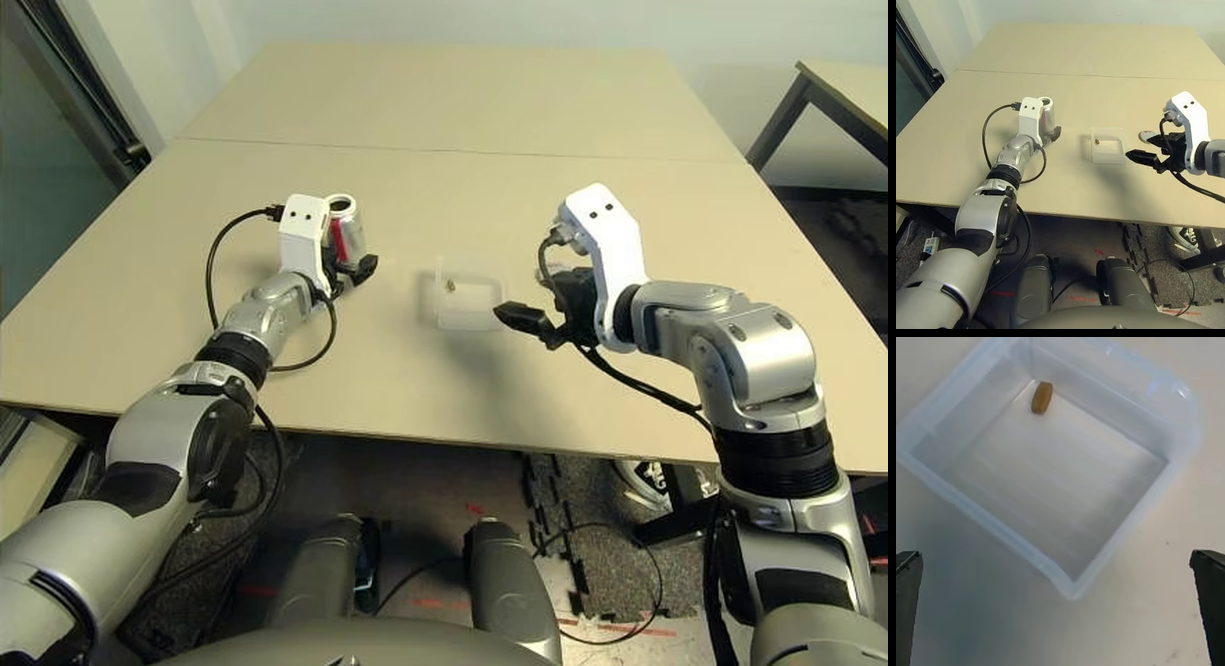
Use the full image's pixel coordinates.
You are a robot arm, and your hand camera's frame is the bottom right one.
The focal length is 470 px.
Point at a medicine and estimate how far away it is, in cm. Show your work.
Position in the image: (1044, 396)
Endpoints: (1035, 414), (1048, 382)
Size in the image = sqrt((1048 - 1035)**2 + (414 - 382)**2) = 35 px
Physical size ~ 1.8 cm
Depth = focal length * physical size / size in the image = 470 * 1.8 / 35 = 24.2 cm
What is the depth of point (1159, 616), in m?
0.20
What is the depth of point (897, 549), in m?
0.23
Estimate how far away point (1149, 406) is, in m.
0.24
